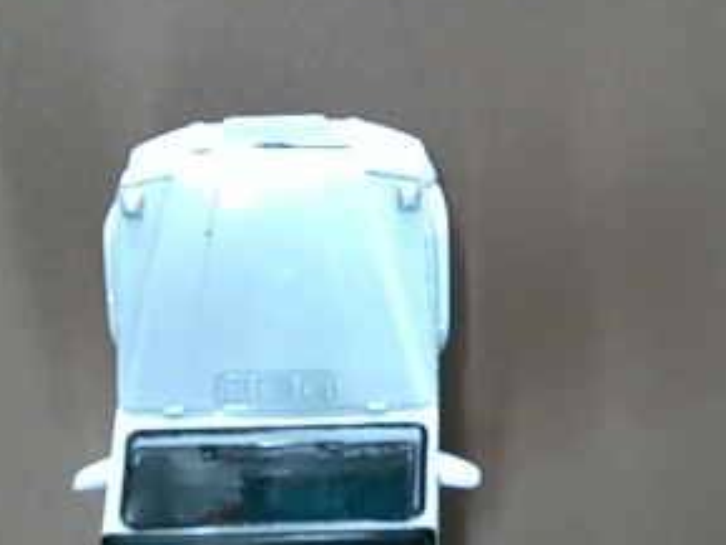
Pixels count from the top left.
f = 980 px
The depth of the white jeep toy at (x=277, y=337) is 139 mm.
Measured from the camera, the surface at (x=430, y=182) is 154 mm away.
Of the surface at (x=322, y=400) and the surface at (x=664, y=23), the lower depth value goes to the surface at (x=322, y=400).
